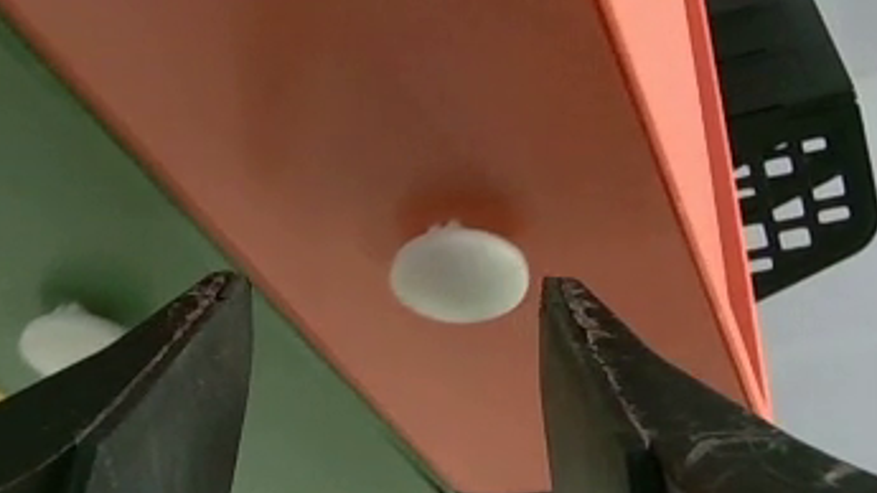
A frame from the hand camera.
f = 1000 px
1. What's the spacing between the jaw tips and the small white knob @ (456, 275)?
1 cm
